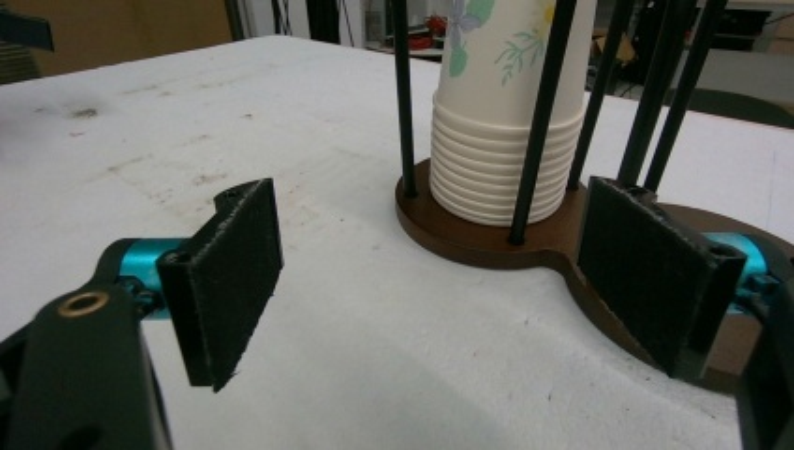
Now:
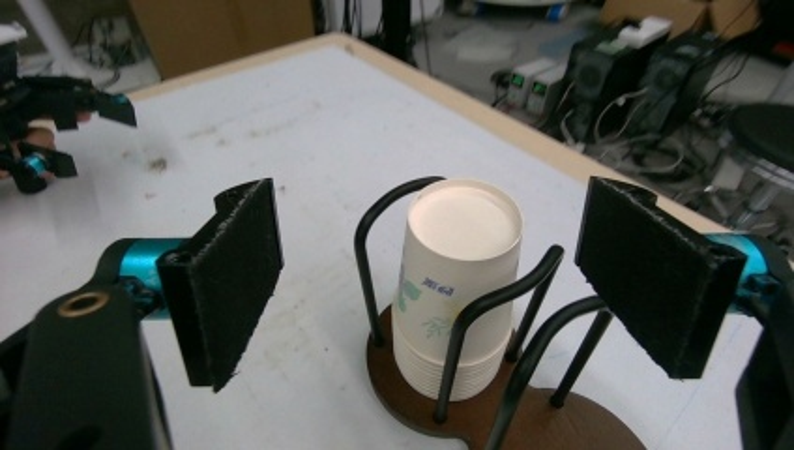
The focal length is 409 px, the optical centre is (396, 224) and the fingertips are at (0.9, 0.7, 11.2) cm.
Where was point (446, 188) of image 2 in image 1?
out of view
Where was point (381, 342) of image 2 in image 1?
[415, 194]
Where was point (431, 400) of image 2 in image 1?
[501, 227]
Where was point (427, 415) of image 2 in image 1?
[500, 241]
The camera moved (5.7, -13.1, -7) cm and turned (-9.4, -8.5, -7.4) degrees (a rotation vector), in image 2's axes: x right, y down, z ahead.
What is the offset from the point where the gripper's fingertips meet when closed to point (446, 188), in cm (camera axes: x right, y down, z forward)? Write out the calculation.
Same point in image 1: out of view, so can't triangulate
Estimated depth ≈ 20.6 cm
Right of the camera = (x − centre x) × depth ÷ focal length = (446 − 396) × 20.6 ÷ 409 = 2.5 cm
Down from the camera = (y − centre y) × depth ÷ focal length = (188 − 224) × 20.6 ÷ 409 = -1.8 cm
From the fingertips = (right, down, depth) − fingertips = (2.5, -1.8, 20.6) − (0.9, 0.7, 11.2) = (1.6, -2.5, 9.4) cm
Would closing now pinch that exact spot? no
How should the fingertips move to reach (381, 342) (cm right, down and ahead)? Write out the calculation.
Same point in image 1: (415, 194)
Lens distortion: small
Without the rotation = (415, 194) rotated by (9.4, 8.5, 7.4) degrees = (486, 131)
Shift in y = 131 − 342 = -211 px
Pixels from centre = 131 − 224 = -93 px
Depth = (focal length × move down − pixels from centre × move ahead) ÷ shift = (409 × (-13.1) − (-93) × (-7)) ÷ (-211) = (-5357.9 − 651) ÷ (-211) = -6008.9 ÷ (-211) = 28.5 cm
Right of the camera = (x − centre x) × depth ÷ focal length = (381 − 396) × 28.5 ÷ 409 = -1.0 cm
Down from the camera = (y − centre y) × depth ÷ focal length = (342 − 224) × 28.5 ÷ 409 = 8.2 cm
From the fingertips = (right, down, depth) − fingertips = (-1.0, 8.2, 28.5) − (0.9, 0.7, 11.2) = (-1.9, 7.5, 17.3) cm
Would closing now pinch that exact spot? no
